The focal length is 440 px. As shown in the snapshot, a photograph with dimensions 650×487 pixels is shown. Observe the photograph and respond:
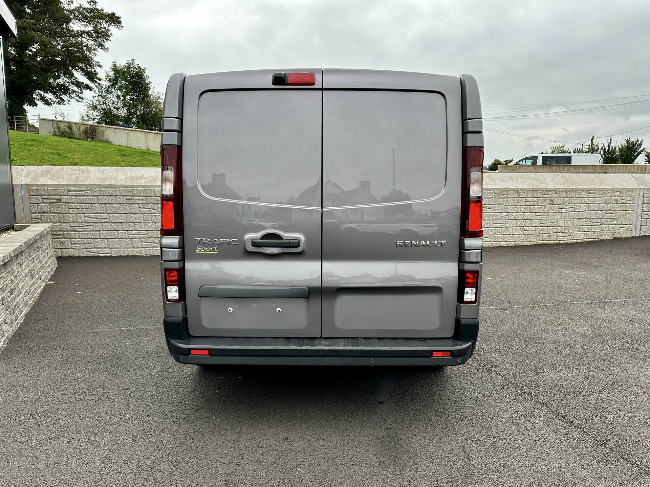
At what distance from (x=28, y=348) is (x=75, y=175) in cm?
549

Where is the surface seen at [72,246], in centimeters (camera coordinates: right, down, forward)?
(-513, 6, 903)

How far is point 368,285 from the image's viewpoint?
291 centimetres

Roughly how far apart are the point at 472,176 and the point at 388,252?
28.6 inches

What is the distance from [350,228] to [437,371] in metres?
1.92

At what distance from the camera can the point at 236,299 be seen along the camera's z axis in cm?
293

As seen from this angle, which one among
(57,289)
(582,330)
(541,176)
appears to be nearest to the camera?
(582,330)

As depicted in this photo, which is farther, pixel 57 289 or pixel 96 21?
pixel 96 21

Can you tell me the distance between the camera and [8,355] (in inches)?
170

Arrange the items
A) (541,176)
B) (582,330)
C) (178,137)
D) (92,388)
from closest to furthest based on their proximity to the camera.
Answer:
(178,137) → (92,388) → (582,330) → (541,176)

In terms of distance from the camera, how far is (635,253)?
32.0 feet

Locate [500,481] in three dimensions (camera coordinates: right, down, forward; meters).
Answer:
(0.99, 1.34, 2.50)

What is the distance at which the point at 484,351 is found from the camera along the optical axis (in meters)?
4.54

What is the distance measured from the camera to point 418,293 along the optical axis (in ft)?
9.64

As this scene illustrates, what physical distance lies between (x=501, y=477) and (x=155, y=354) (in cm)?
327

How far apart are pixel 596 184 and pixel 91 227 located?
1171 centimetres

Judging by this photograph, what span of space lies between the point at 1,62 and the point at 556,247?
11825mm

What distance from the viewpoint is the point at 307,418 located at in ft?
10.5

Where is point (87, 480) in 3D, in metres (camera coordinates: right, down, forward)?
(-1.33, 1.33, 2.49)

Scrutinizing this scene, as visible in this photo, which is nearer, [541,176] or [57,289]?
[57,289]

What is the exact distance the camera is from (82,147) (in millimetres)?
19047

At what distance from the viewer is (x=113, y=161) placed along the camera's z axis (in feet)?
57.1

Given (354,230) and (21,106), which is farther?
(21,106)
